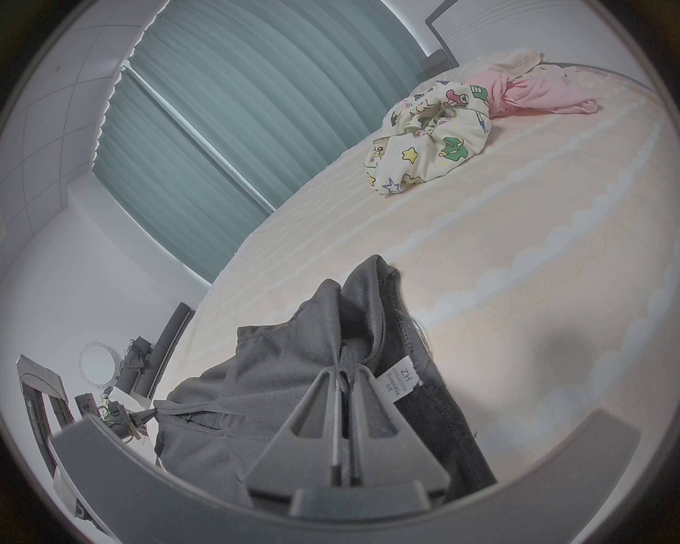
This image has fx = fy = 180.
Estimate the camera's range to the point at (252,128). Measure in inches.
45.5 in
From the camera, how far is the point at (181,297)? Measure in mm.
1898 mm
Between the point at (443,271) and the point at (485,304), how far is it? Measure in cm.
3.9 cm
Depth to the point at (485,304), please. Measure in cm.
8.8 cm
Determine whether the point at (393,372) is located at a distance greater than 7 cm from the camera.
yep
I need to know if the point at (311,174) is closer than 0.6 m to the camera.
nope
